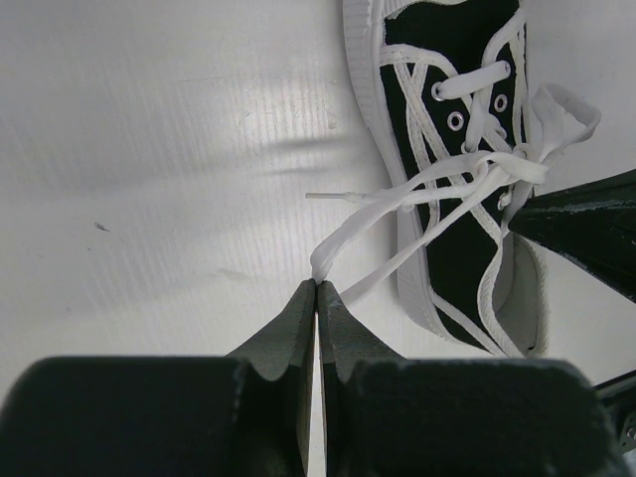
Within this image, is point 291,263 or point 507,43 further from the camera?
point 291,263

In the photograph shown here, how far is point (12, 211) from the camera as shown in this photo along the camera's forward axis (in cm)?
18.4

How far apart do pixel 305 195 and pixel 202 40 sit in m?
0.094

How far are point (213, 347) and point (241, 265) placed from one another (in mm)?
58

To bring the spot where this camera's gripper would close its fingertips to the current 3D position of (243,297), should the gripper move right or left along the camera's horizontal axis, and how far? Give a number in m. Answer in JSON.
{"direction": "left", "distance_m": 0.046}

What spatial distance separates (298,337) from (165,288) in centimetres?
15.6

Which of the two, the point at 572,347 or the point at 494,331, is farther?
the point at 572,347

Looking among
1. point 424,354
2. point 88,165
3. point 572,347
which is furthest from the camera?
point 572,347

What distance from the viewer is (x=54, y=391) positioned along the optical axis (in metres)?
0.032

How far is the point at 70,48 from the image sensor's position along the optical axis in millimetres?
169

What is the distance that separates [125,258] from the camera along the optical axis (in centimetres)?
20.9

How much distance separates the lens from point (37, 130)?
176 mm

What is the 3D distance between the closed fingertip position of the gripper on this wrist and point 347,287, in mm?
111

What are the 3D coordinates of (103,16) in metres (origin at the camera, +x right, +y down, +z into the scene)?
(-0.095, -0.100, 0.168)

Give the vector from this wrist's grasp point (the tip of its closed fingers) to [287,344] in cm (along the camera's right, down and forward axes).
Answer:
(-0.6, 0.5, -6.4)

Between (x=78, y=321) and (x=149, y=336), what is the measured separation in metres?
0.038

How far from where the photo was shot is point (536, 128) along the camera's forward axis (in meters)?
0.205

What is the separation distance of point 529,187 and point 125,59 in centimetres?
19.4

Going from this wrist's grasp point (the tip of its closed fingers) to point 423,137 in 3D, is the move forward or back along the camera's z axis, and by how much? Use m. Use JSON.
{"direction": "forward", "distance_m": 0.036}

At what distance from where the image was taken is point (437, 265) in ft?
0.697

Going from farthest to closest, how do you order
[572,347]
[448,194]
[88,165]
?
[572,347], [88,165], [448,194]

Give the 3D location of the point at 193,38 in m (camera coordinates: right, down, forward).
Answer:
(-0.060, -0.097, 0.182)

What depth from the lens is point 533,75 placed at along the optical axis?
0.820 feet

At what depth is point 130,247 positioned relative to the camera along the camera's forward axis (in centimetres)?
20.8

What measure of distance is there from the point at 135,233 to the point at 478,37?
0.650ft

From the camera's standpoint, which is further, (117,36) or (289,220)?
(289,220)

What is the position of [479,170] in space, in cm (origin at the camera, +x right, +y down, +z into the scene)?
(6.7, -3.2, 16.5)
